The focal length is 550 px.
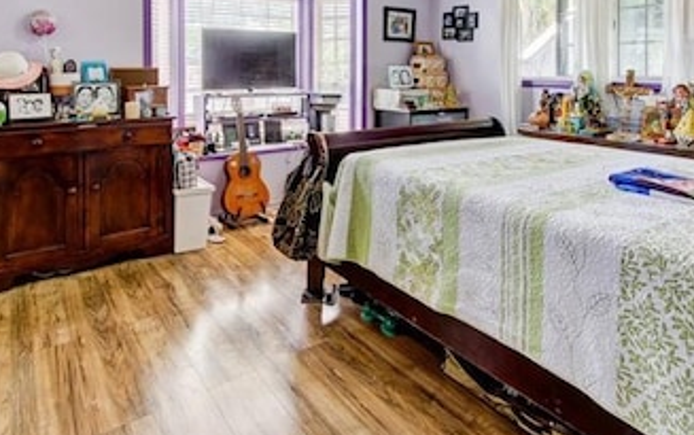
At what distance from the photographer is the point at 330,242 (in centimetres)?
245

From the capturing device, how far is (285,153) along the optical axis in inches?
185

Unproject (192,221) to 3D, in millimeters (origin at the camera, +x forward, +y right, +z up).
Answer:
(3549, -1015, -11)

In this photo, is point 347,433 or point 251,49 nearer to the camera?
point 347,433

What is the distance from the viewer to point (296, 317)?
268cm

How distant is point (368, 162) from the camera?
2353mm

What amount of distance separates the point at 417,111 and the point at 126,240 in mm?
2678

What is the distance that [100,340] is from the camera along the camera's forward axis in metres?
2.41

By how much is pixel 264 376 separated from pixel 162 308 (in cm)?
83

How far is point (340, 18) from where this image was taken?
16.1 ft

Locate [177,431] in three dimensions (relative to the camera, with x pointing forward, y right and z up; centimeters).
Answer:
(186, -55, -68)

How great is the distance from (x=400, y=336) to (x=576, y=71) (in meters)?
2.83

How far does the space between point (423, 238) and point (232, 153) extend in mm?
2652

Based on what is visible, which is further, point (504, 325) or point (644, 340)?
point (504, 325)

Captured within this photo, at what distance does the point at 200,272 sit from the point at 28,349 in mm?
1044

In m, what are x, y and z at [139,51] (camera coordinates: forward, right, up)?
(3.55, -1.42, 1.13)

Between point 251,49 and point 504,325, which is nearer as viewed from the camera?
point 504,325

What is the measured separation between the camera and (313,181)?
8.41ft

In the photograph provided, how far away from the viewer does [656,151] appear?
3.55m

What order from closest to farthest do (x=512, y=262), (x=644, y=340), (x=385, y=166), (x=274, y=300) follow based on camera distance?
(x=644, y=340), (x=512, y=262), (x=385, y=166), (x=274, y=300)

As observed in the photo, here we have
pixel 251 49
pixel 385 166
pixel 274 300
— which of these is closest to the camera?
pixel 385 166

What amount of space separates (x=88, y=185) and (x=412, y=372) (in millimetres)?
2087

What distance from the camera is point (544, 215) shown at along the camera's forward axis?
5.42 feet
